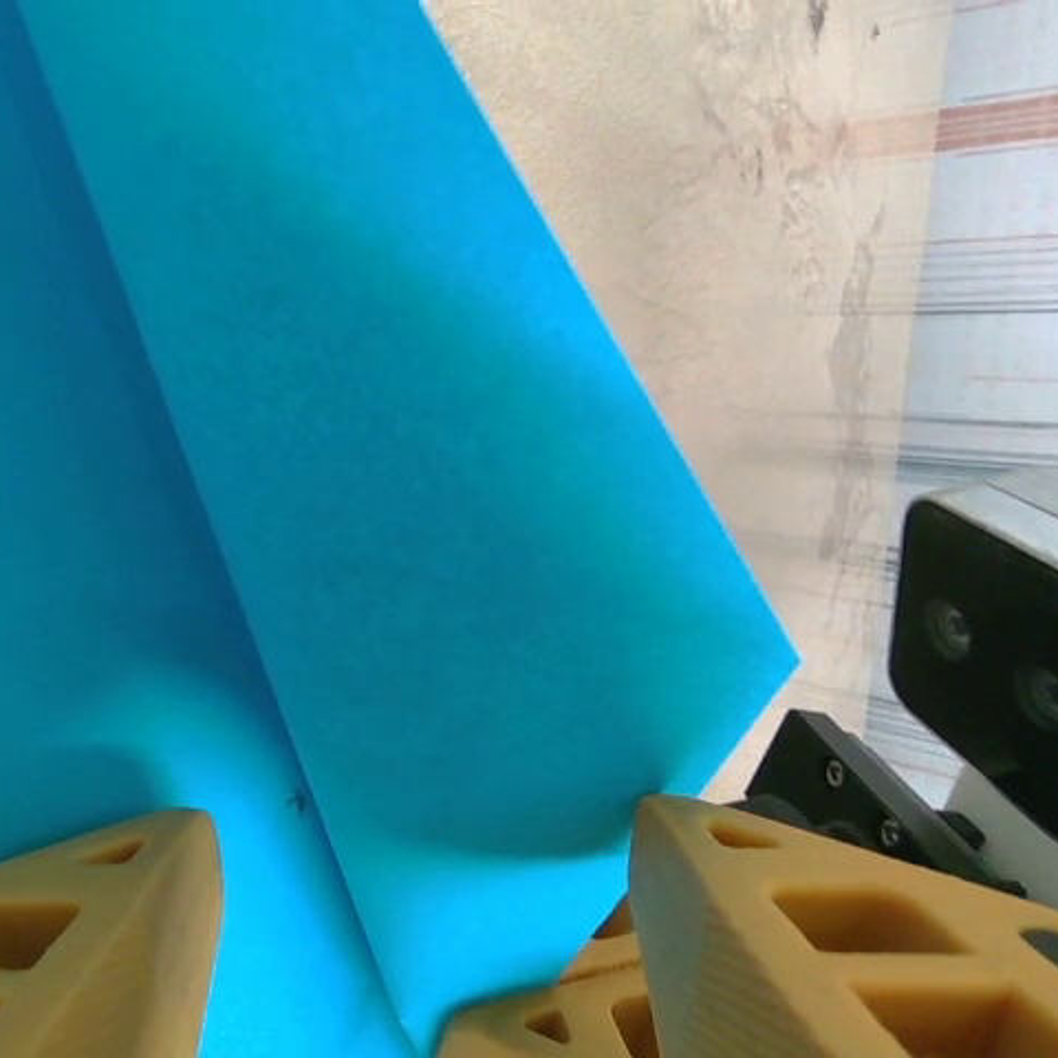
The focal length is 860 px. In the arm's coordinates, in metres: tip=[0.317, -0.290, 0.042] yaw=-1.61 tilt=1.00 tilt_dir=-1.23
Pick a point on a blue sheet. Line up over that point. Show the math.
Blue sheet: pixel (5, 638)
Where the gripper would land: (353, 814)
Gap right in the image ≈ -0.031 m
Gap up in the image ≈ 0.025 m
Image right, in the arm's axes = (cos(yaw), sin(yaw)) = (cos(-1.61), sin(-1.61)) = (-0.039, -0.999)
Image up, in the arm's axes = (-sin(yaw), cos(yaw)) = (0.999, -0.039)
Move = gap right × image right + gap up × image up = -0.031 × (-0.039, -0.999) + 0.025 × (0.999, -0.039) = (0.026, 0.030) m
Target = tip + move = (0.317, -0.290) + (0.026, 0.030) = (0.343, -0.260) m
Length of the move = √(0.026² + 0.030²) = 0.040 m
Lined up before moving (within 0.02 m)? 0.040 ≥ 0.02, so no
